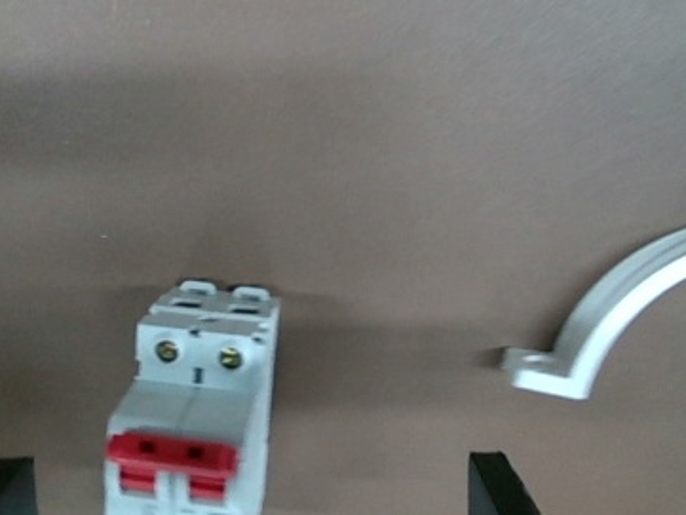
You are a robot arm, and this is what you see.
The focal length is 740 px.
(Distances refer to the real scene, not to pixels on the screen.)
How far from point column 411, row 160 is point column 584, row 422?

10.6 cm

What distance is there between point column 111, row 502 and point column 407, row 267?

11.2 cm

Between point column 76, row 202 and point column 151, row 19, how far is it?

6.4 cm

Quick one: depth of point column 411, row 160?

23.0 cm

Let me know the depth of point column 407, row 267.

24.0 cm

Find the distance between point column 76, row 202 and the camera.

23.6 cm

